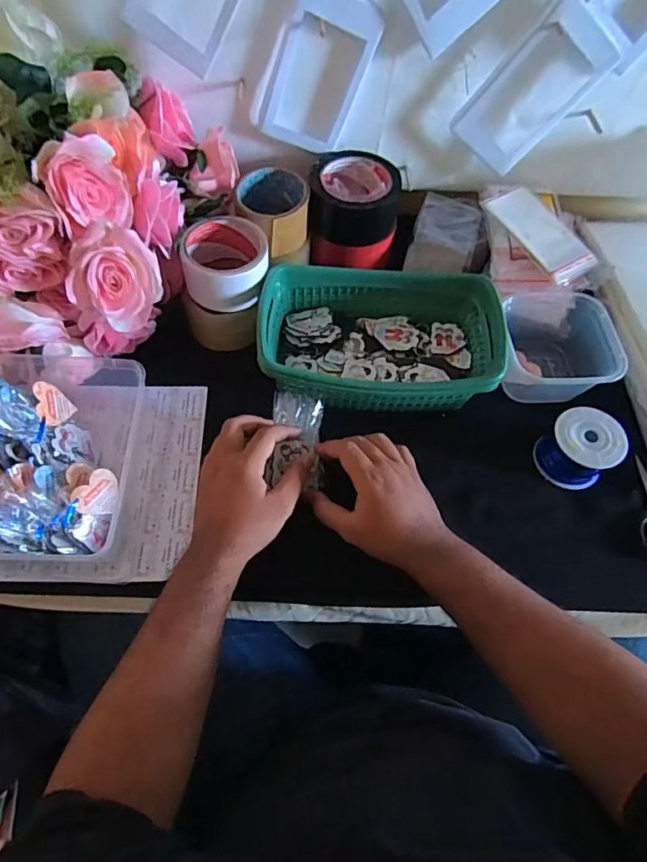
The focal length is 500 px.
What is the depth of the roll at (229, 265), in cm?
52.7
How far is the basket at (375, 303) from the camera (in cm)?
52.7
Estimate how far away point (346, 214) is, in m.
0.55
